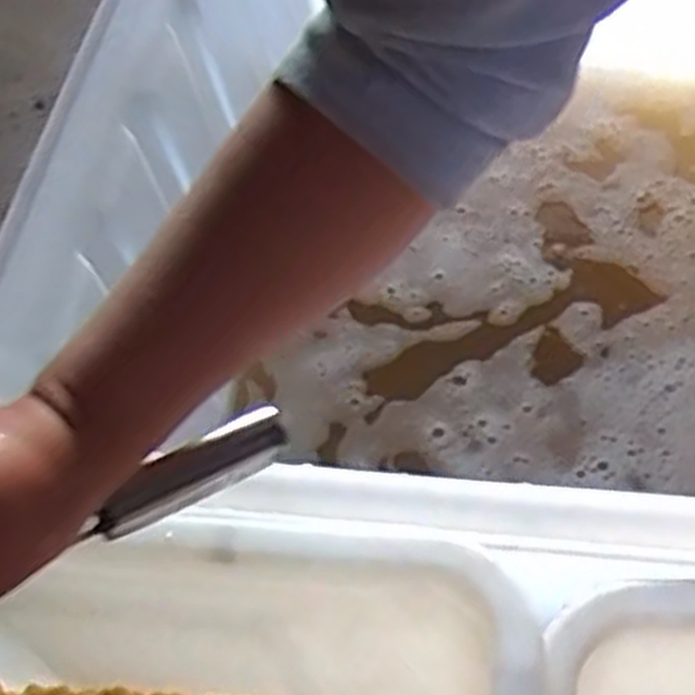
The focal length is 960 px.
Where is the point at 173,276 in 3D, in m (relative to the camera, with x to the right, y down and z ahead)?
(-0.070, -0.029, 0.400)

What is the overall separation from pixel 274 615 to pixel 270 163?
26.5cm

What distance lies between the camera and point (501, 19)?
1.183 feet

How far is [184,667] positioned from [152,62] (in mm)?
507

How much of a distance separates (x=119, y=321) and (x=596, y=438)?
0.615m

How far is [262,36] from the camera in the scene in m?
1.113

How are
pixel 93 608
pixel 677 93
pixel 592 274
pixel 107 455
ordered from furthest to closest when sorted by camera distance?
1. pixel 677 93
2. pixel 592 274
3. pixel 93 608
4. pixel 107 455

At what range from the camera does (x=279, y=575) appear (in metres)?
0.510

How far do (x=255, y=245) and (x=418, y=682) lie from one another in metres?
0.292

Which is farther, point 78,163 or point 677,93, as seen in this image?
point 677,93

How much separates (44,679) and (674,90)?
3.097ft

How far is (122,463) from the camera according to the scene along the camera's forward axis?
15.61 inches

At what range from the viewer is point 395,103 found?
1.329ft

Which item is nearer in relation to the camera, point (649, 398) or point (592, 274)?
point (649, 398)

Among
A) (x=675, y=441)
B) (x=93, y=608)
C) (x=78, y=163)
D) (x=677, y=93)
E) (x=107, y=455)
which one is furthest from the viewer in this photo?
(x=677, y=93)

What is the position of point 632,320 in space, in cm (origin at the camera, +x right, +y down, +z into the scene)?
(29.9, -2.8, 98.0)

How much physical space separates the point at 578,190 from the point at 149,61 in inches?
20.11

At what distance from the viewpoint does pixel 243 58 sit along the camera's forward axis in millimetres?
1081

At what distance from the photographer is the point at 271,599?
53.0cm

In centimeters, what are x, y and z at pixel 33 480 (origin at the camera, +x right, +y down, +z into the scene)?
(-11.4, 4.8, 37.1)

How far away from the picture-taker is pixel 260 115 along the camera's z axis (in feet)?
1.370

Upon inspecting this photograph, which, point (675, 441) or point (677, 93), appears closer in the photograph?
point (675, 441)

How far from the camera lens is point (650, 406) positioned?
91.3 cm
